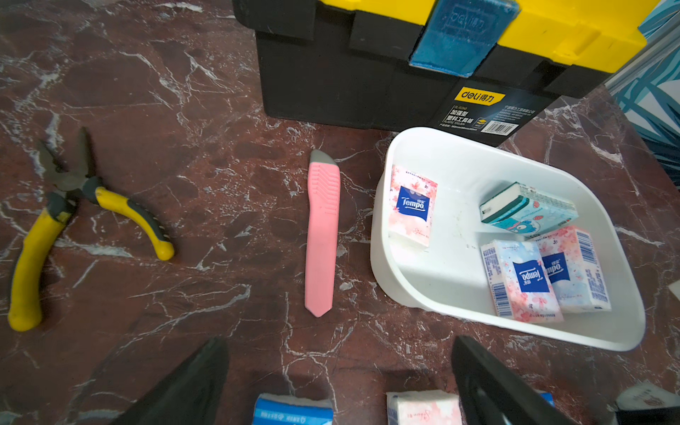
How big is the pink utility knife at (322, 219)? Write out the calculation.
Real span ≈ 15.3 cm
Edges: (320, 316), (325, 153)
Apparent span = √((325 − 320)² + (316 − 153)²) = 163 px
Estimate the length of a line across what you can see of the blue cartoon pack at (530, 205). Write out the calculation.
Real span ≈ 5.4 cm
Edges: (521, 234), (536, 189)
Apparent span = √((536 − 521)² + (234 − 189)²) = 47 px
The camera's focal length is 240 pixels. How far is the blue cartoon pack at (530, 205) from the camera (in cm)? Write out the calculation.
Distance from the camera = focal length × real span / apparent span = 240 × 5.4 / 47 = 27.6 cm
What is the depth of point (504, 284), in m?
0.233
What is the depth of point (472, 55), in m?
0.207
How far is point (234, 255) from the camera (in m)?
0.213
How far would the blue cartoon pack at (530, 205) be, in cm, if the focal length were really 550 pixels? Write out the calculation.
Distance from the camera = focal length × real span / apparent span = 550 × 5.4 / 47 = 63.2 cm
